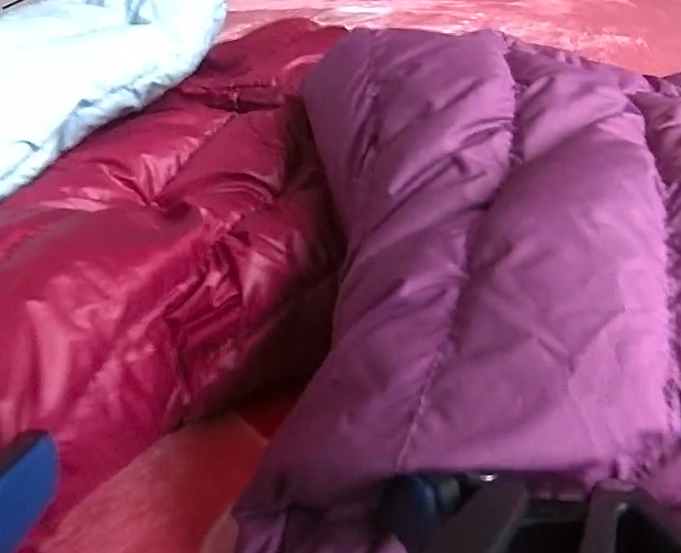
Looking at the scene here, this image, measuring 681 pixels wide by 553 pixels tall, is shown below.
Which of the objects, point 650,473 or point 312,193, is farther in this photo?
point 312,193

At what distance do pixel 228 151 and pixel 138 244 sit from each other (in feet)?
0.26

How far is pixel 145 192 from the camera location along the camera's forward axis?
238mm

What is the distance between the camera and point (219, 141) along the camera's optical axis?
25.1 cm

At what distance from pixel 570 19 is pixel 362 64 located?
43.2 cm

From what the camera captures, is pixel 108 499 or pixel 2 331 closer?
pixel 2 331

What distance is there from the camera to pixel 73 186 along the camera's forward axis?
8.61 inches

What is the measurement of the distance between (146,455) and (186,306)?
0.186 ft

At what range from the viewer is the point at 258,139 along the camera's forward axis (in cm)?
24.8

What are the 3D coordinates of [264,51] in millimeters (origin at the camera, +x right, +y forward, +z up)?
(-35, 301, 113)

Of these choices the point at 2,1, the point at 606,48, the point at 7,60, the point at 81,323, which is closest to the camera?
the point at 81,323

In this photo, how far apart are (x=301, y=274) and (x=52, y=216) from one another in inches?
3.34

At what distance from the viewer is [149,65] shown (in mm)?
253

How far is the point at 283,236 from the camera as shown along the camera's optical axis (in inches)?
8.37

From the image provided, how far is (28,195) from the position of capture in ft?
0.69

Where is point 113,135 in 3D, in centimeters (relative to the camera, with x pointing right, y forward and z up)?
(-9.6, 25.5, 6.1)

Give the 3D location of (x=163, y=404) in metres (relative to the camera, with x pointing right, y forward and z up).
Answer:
(-0.053, 0.185, -0.039)

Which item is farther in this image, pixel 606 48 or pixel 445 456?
pixel 606 48

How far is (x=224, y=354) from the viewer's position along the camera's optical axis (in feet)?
0.65

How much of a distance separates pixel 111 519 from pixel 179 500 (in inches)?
0.90

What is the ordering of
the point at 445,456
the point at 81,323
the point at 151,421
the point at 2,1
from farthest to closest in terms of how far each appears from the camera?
the point at 2,1
the point at 151,421
the point at 81,323
the point at 445,456

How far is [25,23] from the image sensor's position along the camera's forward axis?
0.768 ft

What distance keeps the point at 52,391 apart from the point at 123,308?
33 mm
